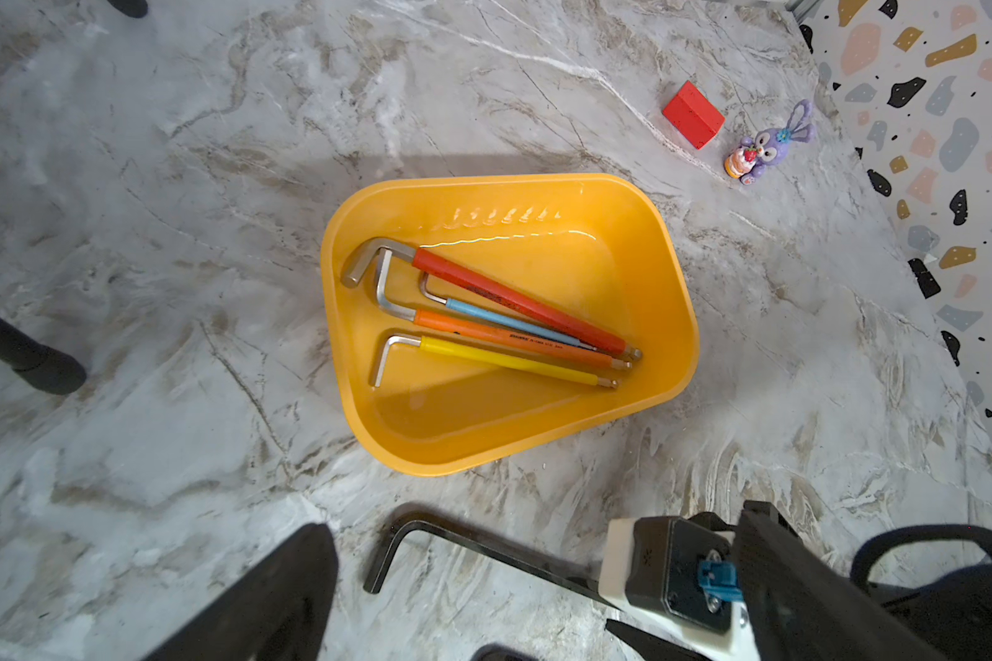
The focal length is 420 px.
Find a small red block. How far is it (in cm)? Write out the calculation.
Pixel: (689, 111)
Edges: (675, 96), (714, 136)
Size in pixels = sqrt((714 - 675)^2 + (136 - 96)^2) = 56 px
Real size: about 5.6 cm
Distance = focal length * real size / size in pixels = 420 * 5.6 / 56 = 42.0 cm
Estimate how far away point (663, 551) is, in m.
0.158
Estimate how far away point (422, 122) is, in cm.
34.1
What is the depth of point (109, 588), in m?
0.206
